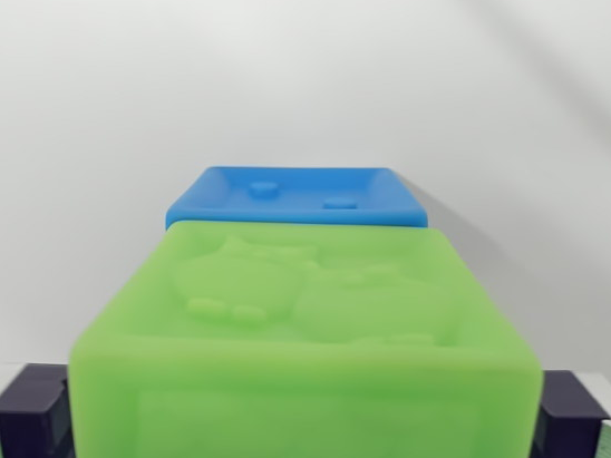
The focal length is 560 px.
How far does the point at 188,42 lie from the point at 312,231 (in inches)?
3.10

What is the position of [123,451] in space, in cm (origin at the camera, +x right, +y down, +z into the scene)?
(-2.2, 2.7, 6.9)

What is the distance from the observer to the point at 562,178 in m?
0.162

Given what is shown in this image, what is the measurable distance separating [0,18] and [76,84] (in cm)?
2.5

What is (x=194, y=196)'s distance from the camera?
121mm

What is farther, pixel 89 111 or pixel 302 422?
pixel 89 111

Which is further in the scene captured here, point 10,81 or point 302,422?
point 10,81

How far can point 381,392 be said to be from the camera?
0.067 metres

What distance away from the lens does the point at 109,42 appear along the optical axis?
0.153 meters

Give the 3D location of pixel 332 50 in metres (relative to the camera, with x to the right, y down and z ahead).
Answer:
(0.007, -0.048, 0.153)

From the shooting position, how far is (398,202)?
0.119 metres

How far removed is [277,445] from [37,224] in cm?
12.6

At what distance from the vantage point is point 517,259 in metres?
0.169

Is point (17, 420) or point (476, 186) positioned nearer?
point (17, 420)

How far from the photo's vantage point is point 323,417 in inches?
2.66

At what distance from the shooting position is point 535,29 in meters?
0.152

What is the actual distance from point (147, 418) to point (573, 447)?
6.5cm

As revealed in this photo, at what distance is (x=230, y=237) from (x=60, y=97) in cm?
8.8

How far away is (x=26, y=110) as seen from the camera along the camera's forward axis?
157 mm

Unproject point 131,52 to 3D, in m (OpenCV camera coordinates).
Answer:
(-0.047, -0.047, 0.153)

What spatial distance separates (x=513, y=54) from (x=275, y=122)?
67 mm
